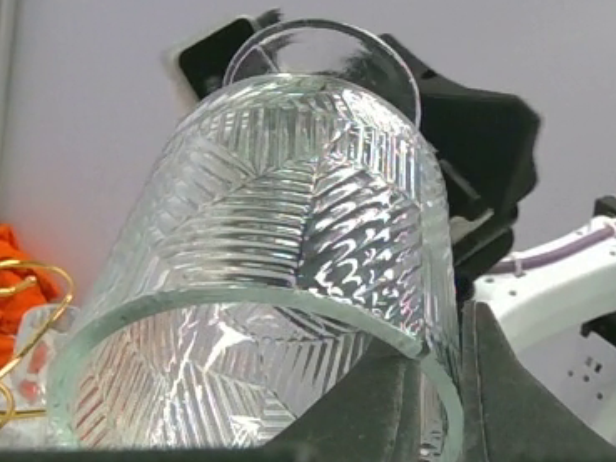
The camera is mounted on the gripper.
### How far does the camera sit from the surface at (331,261)? A rough figure will do.
11 cm.

### Please compute the straight-line distance between the surface at (439,434) and the surface at (279,327). A rough figure will do.
5 cm.

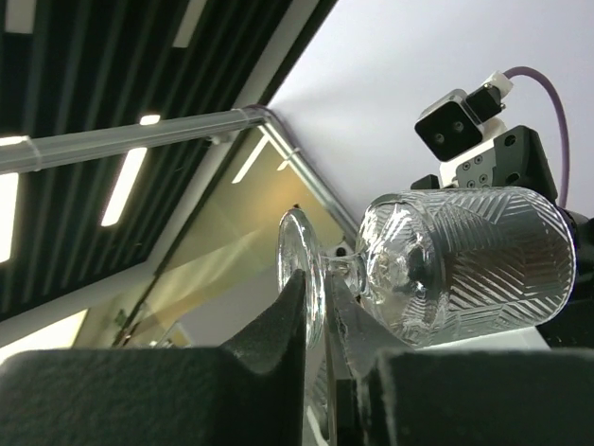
### How far does the camera sit from the surface at (445,228)? A rough figure will do.
16 cm.

### Please compute the straight-line distance between the surface at (363,67) and the surface at (256,80). A rough figure will do.
223 cm.

